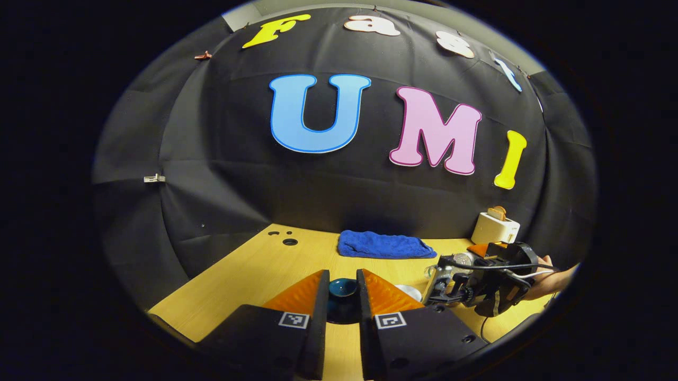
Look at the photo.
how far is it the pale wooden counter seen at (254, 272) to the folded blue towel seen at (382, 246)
roughly 16.6 inches
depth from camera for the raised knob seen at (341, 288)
roughly 4.5 inches
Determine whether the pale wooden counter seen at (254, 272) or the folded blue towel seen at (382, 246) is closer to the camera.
the pale wooden counter
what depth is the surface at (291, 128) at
roughly 18.6 inches
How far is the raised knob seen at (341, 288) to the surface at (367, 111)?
roughly 20.6 inches
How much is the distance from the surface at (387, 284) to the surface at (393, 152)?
roughly 18.6 inches
